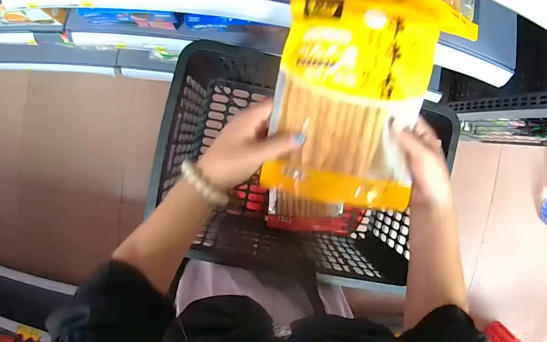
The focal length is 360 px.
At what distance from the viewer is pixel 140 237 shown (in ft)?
1.116

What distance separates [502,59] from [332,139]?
36.3 centimetres

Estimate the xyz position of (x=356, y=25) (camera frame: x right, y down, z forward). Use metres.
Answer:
(0.088, -0.160, 0.360)

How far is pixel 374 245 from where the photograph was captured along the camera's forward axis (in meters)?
0.833

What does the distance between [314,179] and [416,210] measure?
13.3 centimetres

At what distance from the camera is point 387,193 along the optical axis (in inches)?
14.94

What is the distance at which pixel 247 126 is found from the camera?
1.236 feet

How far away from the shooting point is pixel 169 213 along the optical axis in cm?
34.6

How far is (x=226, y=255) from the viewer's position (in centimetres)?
58.5

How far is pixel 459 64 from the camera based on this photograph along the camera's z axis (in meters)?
0.572

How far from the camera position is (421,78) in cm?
36.7

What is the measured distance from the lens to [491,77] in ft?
1.781

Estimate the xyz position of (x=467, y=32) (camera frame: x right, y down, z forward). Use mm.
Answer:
(289, -216, 459)

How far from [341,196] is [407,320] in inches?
7.21

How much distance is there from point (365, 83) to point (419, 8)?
0.126m

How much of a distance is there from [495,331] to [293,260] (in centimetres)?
146.8

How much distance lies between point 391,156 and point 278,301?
0.799ft

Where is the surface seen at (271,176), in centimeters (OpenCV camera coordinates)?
(-0.3, 0.6, 39.0)
